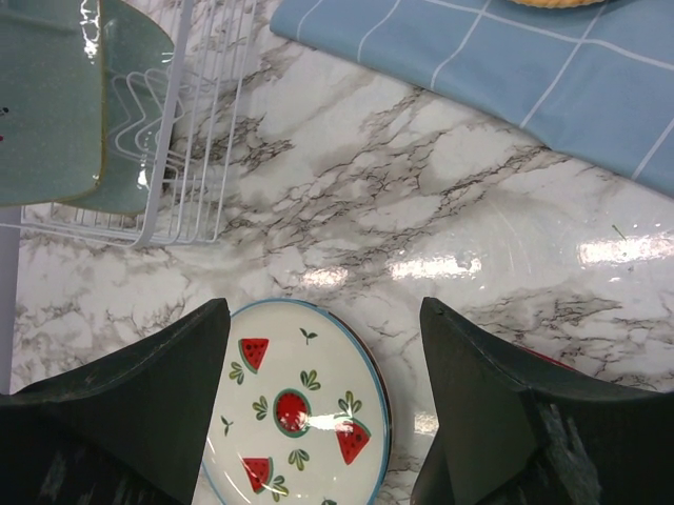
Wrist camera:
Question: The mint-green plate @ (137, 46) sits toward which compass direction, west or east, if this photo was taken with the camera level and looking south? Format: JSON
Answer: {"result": "east"}

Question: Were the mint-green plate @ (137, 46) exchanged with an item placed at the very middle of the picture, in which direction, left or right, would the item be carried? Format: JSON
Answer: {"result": "left"}

